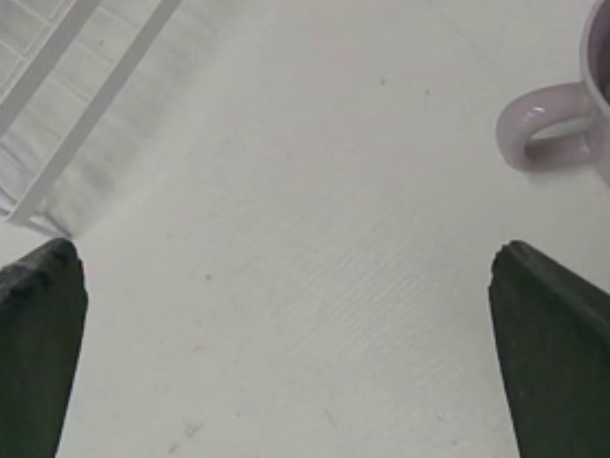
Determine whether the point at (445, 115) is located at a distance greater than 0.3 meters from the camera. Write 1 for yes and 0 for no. 1
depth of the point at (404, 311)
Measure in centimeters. 43.0 centimeters
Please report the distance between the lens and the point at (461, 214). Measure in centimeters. 43.3 centimeters
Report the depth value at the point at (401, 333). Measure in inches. 16.8 inches
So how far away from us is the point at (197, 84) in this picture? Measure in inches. 20.7 inches
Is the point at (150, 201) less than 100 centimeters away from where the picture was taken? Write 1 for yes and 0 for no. 1
